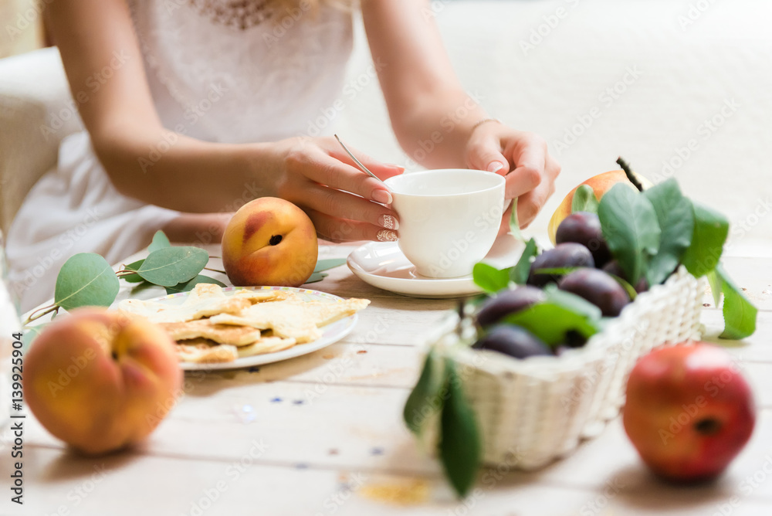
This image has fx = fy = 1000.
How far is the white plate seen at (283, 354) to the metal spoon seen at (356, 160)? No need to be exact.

24 centimetres.

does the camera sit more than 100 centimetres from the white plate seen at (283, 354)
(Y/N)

N.

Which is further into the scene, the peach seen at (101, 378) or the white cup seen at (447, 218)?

The white cup.

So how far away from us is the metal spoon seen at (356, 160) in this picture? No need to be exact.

87 centimetres.

